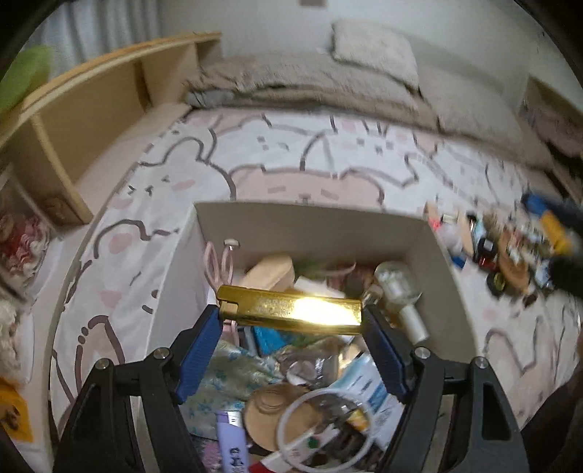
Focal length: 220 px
The gold lighter @ (292, 309) from the open white box @ (313, 222), distance? Reply in plain English.
13.7 centimeters
The point at (139, 267) from the point at (262, 366), distance? Reply in plain English.
22.9 centimeters
The point at (410, 235) from the point at (347, 243), distance? Reply in plain English.
8.0 centimeters
The point at (164, 228) from the point at (106, 242), distance? Reply in plain English.
11.3 centimeters
What is the distance between the camera and the point at (139, 267)? Reply in plain English.
Approximately 27.2 centimeters.
Which sits in front relative to the camera, the point at (106, 242) or the gold lighter @ (292, 309)? Reply in plain English.
The gold lighter @ (292, 309) sits closer.
which of the point at (164, 228) and the point at (410, 235) does the camera see from farther away
Reply in plain English.
The point at (164, 228) is further away.
Can you tell how far the open white box @ (313, 222) is from the camera? Reply in plain English.
The open white box @ (313, 222) sits about 23.4 centimeters away.
